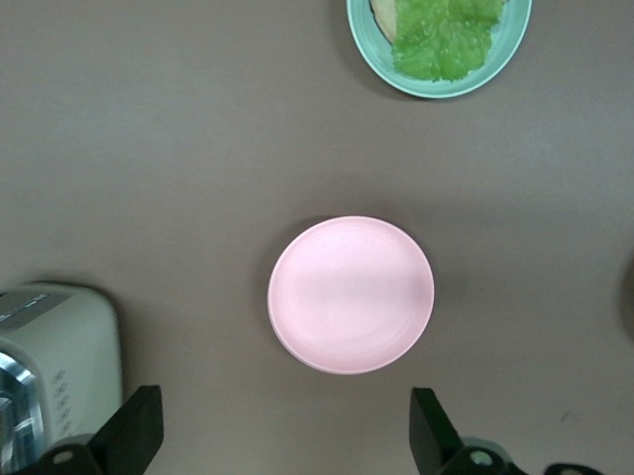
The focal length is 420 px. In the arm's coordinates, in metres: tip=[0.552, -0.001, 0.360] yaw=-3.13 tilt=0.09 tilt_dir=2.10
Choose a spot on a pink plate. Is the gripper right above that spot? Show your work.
Pink plate: at (350, 291)
Where the gripper would land: (290, 257)
Offset right in the picture ≈ 0.073 m
Offset up in the picture ≈ -0.047 m
Picture right, in the arm's axes = (cos(yaw), sin(yaw)) = (cos(-3.13), sin(-3.13)) = (-1.000, -0.012)
Picture up, in the arm's axes = (-sin(yaw), cos(yaw)) = (0.012, -1.000)
Move = offset right × picture right + offset up × picture up = 0.073 × (-1.000, -0.012) + (-0.047) × (0.012, -1.000) = (-0.074, 0.046) m
New position = tip + move = (0.552, -0.001) + (-0.074, 0.046) = (0.478, 0.045) m
Distance to move = √((-0.074)² + 0.046²) = 0.087 m
Lined up (within 0.02 m)? 0.087 ≥ 0.02, so no
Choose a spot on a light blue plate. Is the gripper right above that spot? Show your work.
Light blue plate: at (372, 45)
Where the gripper would land: (290, 257)
Offset right in the picture ≈ 0.096 m
Offset up in the picture ≈ 0.234 m
Picture right, in the arm's axes = (cos(yaw), sin(yaw)) = (cos(-3.13), sin(-3.13)) = (-1.000, -0.012)
Picture up, in the arm's axes = (-sin(yaw), cos(yaw)) = (0.012, -1.000)
Move = offset right × picture right + offset up × picture up = 0.096 × (-1.000, -0.012) + 0.234 × (0.012, -1.000) = (-0.093, -0.235) m
New position = tip + move = (0.552, -0.001) + (-0.093, -0.235) = (0.459, -0.236) m
Distance to move = √((-0.093)² + (-0.235)²) = 0.253 m
Lined up (within 0.02 m)? 0.253 ≥ 0.02, so no
